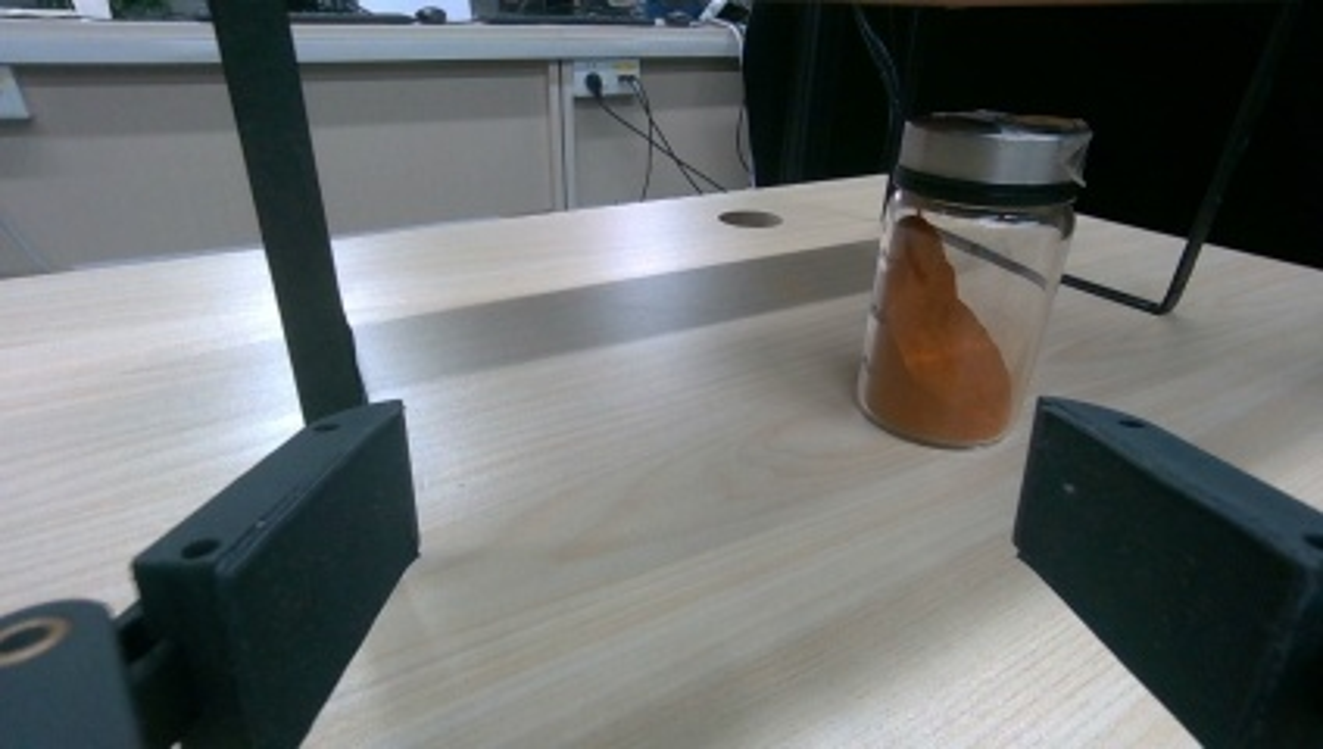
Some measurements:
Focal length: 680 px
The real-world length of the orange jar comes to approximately 10.9 cm.
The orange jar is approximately 5.8 cm in width.
